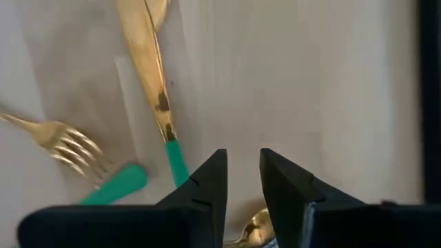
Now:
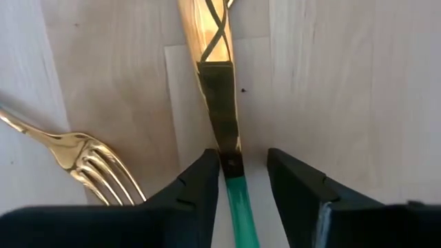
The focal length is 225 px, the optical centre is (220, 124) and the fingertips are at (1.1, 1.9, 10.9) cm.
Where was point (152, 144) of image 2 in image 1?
[111, 127]
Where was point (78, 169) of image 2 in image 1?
[53, 148]
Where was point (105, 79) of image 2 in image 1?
[73, 82]
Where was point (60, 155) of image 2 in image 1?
[39, 138]
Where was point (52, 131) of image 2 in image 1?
[33, 120]
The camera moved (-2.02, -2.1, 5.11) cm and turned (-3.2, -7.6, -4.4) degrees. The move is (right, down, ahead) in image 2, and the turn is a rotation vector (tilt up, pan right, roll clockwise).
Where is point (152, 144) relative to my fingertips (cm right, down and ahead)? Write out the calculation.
Same point in image 1: (111, 127)
Lens distortion: small
Corrected for the turn = (111, 127) rotated by (3.2, 7.6, 4.4) degrees = (146, 108)
Parallax in y = 108 - 144 = -36 px
Pixels from centre = 108 - 124 = -16 px
Depth = (focal length × move down - pixels from centre × move ahead) / parallax = (225 × (-2.1) - (-16) × 5.11) / (-36) = (-472.5 - (-81.76)) / (-36) = -390.74 / (-36) = 10.9 cm
Right of the camera = (x - centre x) × depth / focal length = (152 - 220) × 10.9 / 225 = -3.3 cm
Down from the camera = (y - centre y) × depth / focal length = (144 - 124) × 10.9 / 225 = 1.0 cm
Offset = (right, down, depth) - fingertips = (-3.3, 1.0, 10.9) - (1.1, 1.9, 10.9) = (-4.4, -0.9, 0.0) cm
Between the fingers? maybe
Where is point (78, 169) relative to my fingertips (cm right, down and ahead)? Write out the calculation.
Same point in image 1: (53, 148)
Lens distortion: small
Corrected for the turn = (53, 148) rotated by (3.2, 7.6, 4.4) degrees = (95, 123)
Parallax in y = 123 - 169 = -46 px
Pixels from centre = 123 - 124 = -1 px
Depth = (focal length × move down - pixels from centre × move ahead) / parallax = (225 × (-2.1) - (-1) × 5.11) / (-46) = (-472.5 - (-5.11)) / (-46) = -467.39 / (-46) = 10.2 cm
Right of the camera = (x - centre x) × depth / focal length = (78 - 220) × 10.2 / 225 = -6.4 cm
Down from the camera = (y - centre y) × depth / focal length = (169 - 124) × 10.2 / 225 = 2.0 cm
Offset = (right, down, depth) - fingertips = (-6.4, 2.0, 10.2) - (1.1, 1.9, 10.9) = (-7.5, 0.1, -0.7) cm
Between the fingers? no
